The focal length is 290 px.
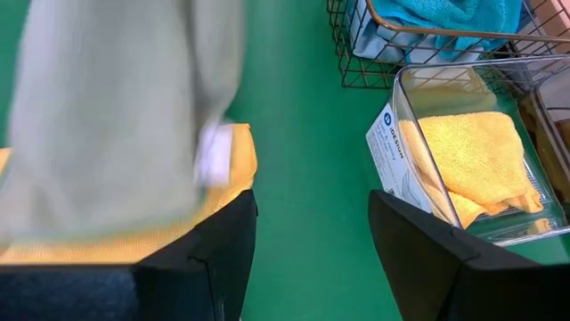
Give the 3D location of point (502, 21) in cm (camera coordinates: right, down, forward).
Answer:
(24.5, -15.5, 31.9)

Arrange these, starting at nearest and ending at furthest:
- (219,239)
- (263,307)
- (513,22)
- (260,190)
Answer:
1. (219,239)
2. (263,307)
3. (260,190)
4. (513,22)

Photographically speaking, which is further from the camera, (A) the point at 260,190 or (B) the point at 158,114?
(A) the point at 260,190

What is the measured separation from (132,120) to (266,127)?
0.14 m

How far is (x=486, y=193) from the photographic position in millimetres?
279

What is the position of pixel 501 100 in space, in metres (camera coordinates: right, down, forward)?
(0.304, -0.084, 0.398)

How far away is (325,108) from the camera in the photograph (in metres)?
0.35

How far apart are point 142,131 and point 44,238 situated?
0.356 feet

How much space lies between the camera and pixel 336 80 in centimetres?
36.4

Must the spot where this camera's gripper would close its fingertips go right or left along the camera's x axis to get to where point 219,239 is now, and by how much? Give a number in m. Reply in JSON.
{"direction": "left", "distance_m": 0.026}

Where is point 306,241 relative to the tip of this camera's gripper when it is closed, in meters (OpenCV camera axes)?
(0.012, 0.061, 0.176)

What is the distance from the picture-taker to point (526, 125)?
1.264 feet

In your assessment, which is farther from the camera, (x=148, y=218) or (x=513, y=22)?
(x=513, y=22)

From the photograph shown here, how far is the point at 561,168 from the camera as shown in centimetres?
35.9

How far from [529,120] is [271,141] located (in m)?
0.35

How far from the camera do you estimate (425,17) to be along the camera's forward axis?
1.077 feet

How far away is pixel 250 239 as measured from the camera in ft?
0.31

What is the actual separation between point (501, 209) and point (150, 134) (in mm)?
347

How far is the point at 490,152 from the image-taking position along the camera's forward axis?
0.978ft

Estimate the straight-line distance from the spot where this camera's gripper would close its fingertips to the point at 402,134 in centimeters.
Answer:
17.3

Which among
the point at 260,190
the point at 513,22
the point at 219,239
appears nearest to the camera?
the point at 219,239

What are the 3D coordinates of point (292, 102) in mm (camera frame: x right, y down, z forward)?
(10, -70, 342)

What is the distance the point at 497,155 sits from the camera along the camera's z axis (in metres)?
0.30

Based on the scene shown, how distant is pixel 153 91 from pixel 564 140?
0.48m

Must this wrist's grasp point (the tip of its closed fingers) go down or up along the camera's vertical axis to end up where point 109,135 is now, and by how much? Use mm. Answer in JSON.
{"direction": "up", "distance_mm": 38}

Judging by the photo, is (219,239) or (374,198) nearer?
(219,239)

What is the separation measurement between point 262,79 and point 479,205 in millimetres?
269
